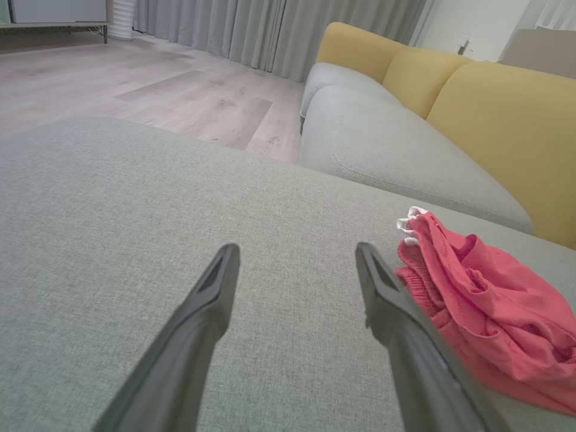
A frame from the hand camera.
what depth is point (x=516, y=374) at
17.1cm

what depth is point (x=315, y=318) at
21.7cm

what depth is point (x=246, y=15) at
324.7cm

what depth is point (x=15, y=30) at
200.4cm

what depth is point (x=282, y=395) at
17.1cm

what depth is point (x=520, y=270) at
24.4cm

